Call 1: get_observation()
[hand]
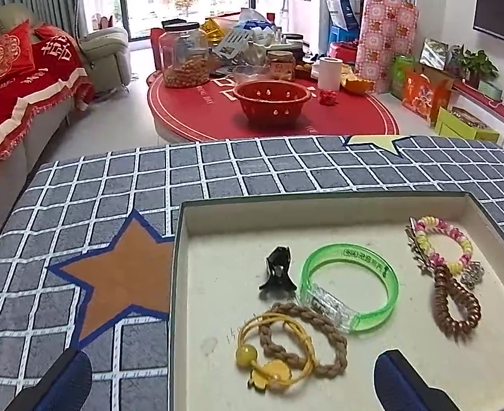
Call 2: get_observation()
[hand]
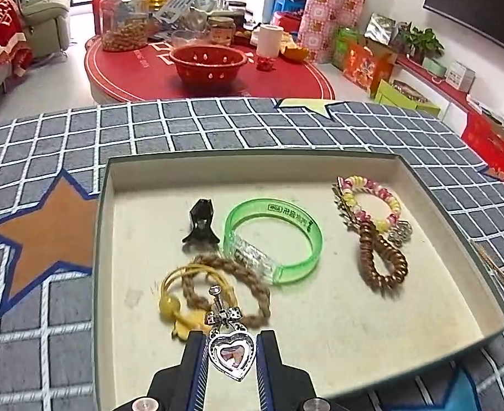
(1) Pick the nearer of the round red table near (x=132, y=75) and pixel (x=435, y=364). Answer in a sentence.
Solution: Measured from the camera, the closer of the round red table near (x=132, y=75) and pixel (x=435, y=364) is pixel (x=435, y=364).
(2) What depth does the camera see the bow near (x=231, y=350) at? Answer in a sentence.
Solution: The bow near (x=231, y=350) is at a depth of 4.8 inches.
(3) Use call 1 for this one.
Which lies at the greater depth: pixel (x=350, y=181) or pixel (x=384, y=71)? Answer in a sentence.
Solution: Between pixel (x=350, y=181) and pixel (x=384, y=71), the greater distance from the camera belongs to pixel (x=384, y=71).
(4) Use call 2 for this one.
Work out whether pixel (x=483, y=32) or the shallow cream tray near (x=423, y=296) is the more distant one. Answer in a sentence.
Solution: As for pixel (x=483, y=32) and the shallow cream tray near (x=423, y=296), the farther away is pixel (x=483, y=32).
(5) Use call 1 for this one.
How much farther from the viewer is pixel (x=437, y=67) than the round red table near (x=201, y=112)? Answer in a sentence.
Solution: The front-to-back separation from the round red table near (x=201, y=112) back to pixel (x=437, y=67) is 53.4 inches.
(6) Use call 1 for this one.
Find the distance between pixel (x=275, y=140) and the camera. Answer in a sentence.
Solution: Along the camera's viewing axis, pixel (x=275, y=140) is 18.0 inches out.
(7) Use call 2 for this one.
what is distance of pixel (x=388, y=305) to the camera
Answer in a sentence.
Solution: Pixel (x=388, y=305) is at a depth of 9.2 inches.
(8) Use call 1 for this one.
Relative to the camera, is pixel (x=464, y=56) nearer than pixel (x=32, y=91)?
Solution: no
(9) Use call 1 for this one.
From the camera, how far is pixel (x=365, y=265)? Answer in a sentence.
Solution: The estimated depth of pixel (x=365, y=265) from the camera is 10.4 inches.
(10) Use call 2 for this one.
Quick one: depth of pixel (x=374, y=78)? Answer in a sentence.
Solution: The distance between the camera and pixel (x=374, y=78) comes out to 82.7 inches.
